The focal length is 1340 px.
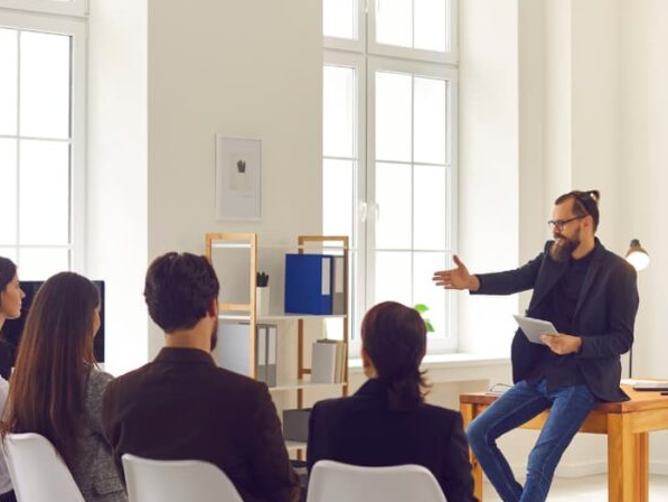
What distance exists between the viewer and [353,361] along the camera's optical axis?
7400mm

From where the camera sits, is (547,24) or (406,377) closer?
(406,377)

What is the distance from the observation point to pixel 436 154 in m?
8.37

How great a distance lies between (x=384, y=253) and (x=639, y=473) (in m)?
2.15

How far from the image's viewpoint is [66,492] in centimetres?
340

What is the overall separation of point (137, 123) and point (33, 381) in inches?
116

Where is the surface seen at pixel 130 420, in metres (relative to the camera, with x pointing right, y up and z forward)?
(-0.50, -0.41, 3.24)

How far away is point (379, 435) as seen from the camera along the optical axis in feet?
10.1

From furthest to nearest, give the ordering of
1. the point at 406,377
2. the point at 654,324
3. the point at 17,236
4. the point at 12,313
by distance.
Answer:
the point at 654,324 > the point at 17,236 > the point at 12,313 > the point at 406,377

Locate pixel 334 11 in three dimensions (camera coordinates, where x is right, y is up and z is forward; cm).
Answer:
(0, 138, 778)

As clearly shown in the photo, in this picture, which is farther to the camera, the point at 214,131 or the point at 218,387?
the point at 214,131

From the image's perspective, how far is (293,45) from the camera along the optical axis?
6.87m

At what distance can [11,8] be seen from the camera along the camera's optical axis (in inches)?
250

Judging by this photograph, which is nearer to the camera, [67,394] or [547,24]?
[67,394]

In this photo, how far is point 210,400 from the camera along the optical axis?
10.4 feet

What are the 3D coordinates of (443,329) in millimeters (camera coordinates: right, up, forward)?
(680, -490, 8300)

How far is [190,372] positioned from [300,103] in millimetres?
3820

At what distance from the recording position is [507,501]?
530 cm

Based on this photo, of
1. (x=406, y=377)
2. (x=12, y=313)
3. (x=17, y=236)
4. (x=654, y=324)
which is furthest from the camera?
(x=654, y=324)

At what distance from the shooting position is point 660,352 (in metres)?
8.22

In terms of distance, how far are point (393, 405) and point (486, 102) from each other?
5.45 metres

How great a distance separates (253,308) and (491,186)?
8.58 ft

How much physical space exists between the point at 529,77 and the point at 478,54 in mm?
365
